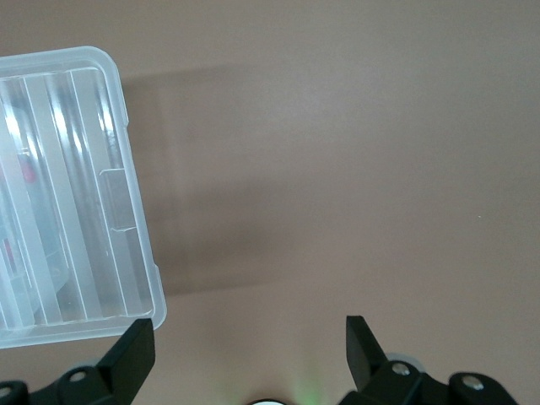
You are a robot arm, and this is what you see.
far object pixel (51, 15) vs pixel (327, 361): Pixel (327, 361).
far object pixel (445, 54) vs pixel (126, 321): Pixel (445, 54).
far object pixel (442, 186) vs pixel (126, 164): Pixel (442, 186).
depth of pixel (337, 388): 27.6 inches.
